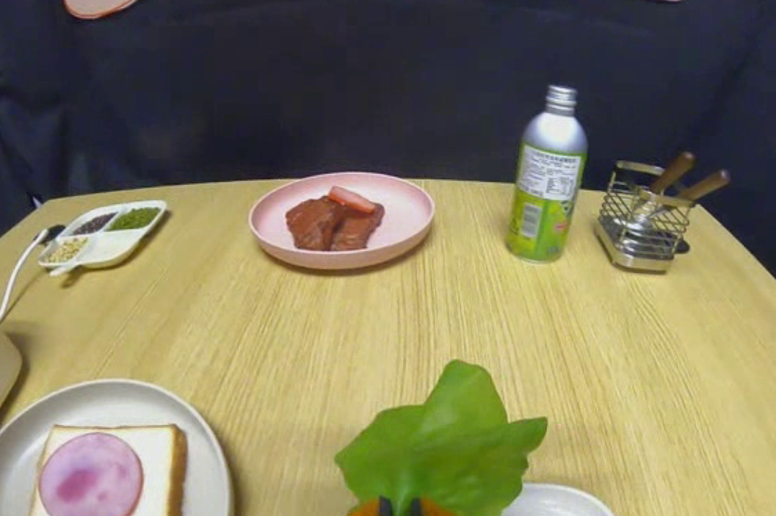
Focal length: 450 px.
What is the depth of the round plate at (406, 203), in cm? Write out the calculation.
Physical span: about 21.2 cm
Edges: (249, 221), (431, 221)
Span in pixels = 431 - 249 = 182 px
Depth = focal length * physical span / span in pixels = 450 * 21.2 / 182 = 52.4 cm
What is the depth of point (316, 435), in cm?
28.9
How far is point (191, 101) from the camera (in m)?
0.65
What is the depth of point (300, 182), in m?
0.55
